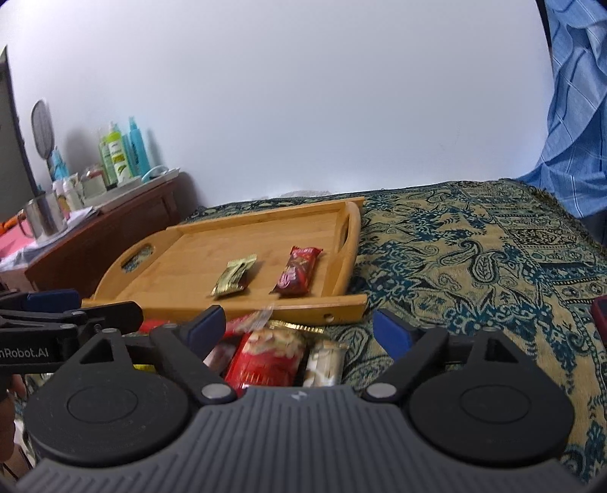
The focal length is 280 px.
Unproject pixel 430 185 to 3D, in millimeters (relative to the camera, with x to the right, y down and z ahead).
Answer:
(298, -130, 596)

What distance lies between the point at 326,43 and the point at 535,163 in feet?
1.878

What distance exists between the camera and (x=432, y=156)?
0.568 m

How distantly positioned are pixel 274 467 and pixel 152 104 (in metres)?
0.893

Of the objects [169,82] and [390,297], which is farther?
[169,82]

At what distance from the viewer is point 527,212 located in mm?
336

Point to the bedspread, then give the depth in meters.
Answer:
(474, 258), 0.254 meters

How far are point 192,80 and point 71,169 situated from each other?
756 mm

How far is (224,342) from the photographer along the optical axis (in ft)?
0.702

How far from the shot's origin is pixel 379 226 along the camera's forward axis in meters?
0.383

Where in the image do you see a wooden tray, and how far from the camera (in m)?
(182,266), 0.384 m

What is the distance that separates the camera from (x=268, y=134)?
2.123 feet

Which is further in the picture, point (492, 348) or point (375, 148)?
point (375, 148)

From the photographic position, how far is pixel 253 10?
50.2 centimetres

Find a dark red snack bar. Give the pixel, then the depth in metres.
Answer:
[297,270], 0.272 metres

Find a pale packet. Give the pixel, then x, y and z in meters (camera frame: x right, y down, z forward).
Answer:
(323, 360), at (0.015, 0.082, 0.181)

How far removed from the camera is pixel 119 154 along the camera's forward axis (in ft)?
2.096

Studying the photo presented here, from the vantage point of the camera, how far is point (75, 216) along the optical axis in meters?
0.502

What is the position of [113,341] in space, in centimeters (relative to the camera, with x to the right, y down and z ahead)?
(-5.9, 3.1, 7.0)

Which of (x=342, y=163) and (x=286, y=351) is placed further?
(x=342, y=163)

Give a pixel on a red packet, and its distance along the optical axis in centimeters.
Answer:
(268, 357), 17.1 centimeters

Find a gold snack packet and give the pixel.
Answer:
[234,276]

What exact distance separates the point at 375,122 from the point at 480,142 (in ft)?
0.821
